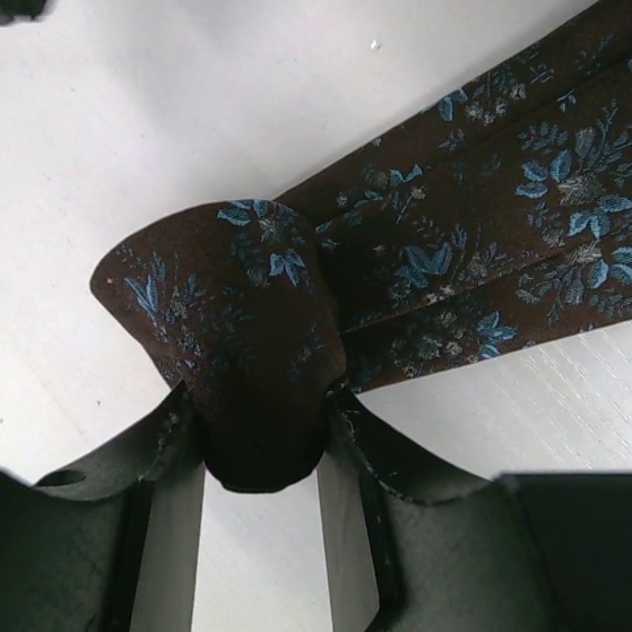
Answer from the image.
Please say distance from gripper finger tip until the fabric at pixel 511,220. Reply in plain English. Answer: Estimated at 8.0 cm.
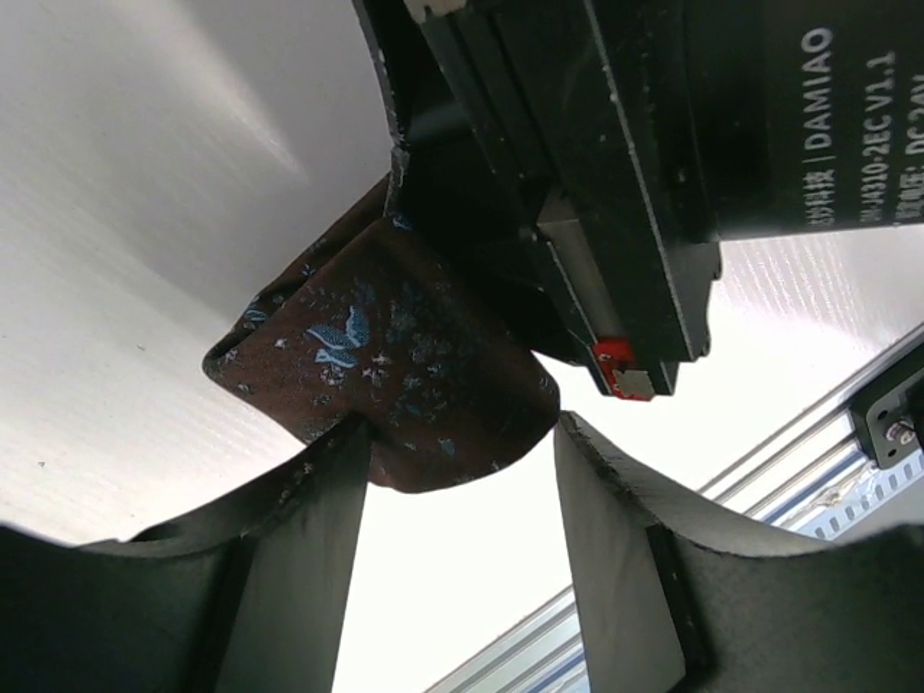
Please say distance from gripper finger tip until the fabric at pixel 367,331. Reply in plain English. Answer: Estimated at 4.0 cm.
